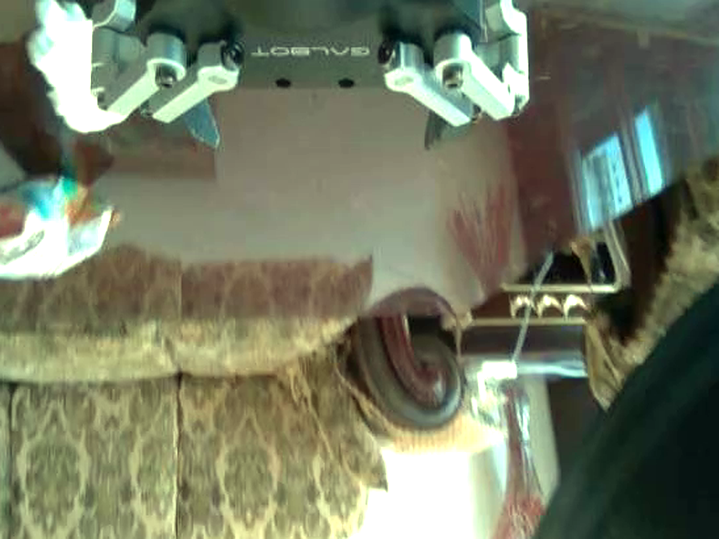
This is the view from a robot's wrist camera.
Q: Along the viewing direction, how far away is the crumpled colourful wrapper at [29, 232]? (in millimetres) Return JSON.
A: {"result_mm": 280}
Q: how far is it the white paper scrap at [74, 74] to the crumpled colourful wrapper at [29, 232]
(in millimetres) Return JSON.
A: {"result_mm": 123}
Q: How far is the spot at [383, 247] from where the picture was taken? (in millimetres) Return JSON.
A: {"result_mm": 513}
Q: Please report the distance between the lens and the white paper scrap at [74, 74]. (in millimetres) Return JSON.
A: {"result_mm": 205}
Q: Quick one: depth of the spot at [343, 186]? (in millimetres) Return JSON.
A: {"result_mm": 380}
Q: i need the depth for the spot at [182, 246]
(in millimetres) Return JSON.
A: {"result_mm": 454}
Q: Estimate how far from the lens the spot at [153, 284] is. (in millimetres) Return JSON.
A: {"result_mm": 540}
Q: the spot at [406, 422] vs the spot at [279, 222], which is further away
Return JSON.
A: {"result": "spot at [406, 422]"}
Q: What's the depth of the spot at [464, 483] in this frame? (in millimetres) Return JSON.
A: {"result_mm": 2121}
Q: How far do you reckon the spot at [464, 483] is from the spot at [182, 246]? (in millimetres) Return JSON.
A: {"result_mm": 1986}
